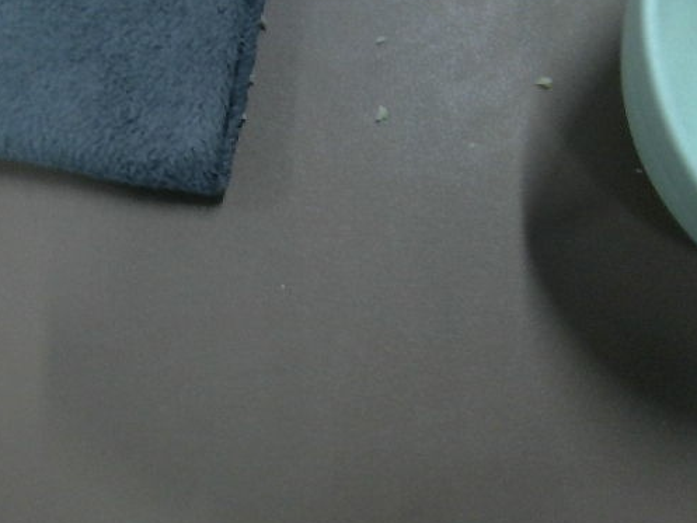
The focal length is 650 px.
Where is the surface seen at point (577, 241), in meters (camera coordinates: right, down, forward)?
(0.062, -0.005, 0.178)

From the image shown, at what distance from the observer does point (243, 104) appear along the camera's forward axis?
18.0cm

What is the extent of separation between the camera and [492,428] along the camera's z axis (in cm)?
17.4

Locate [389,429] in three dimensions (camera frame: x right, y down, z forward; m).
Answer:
(0.011, 0.045, 0.174)

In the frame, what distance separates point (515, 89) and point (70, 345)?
14.3cm

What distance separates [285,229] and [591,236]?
83 mm

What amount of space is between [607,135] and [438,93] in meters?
0.048

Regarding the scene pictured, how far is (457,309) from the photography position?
17.7 centimetres

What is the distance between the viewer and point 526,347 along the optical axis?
0.576ft

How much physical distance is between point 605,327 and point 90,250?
0.143 meters

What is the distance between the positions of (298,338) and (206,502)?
5.0 cm

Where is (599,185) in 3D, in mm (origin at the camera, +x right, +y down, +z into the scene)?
(69, -21, 179)

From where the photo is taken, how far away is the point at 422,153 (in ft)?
0.594

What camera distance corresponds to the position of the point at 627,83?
140 mm

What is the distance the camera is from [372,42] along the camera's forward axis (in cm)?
18.4

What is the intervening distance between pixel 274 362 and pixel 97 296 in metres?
0.053

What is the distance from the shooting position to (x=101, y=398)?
17.6 cm

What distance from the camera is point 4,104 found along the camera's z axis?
6.82 inches
